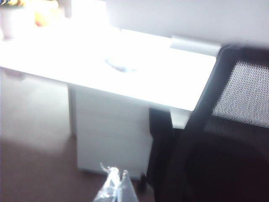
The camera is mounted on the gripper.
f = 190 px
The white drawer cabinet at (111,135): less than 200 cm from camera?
Yes.
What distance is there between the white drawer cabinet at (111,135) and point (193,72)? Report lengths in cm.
Approximately 49.0 cm.
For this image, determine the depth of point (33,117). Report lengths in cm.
Approximately 143.8 cm.
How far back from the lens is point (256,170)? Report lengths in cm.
Approximately 52.0 cm.
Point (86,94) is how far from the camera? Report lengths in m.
Approximately 0.836 m.
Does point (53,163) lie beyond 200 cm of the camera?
No.
